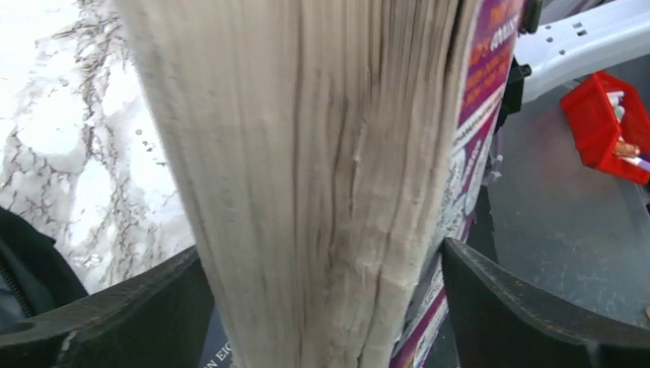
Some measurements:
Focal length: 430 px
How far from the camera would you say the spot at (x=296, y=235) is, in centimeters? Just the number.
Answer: 10.0
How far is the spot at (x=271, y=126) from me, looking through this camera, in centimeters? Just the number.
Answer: 8.5
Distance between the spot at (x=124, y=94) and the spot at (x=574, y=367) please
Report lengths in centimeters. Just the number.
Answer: 41.3
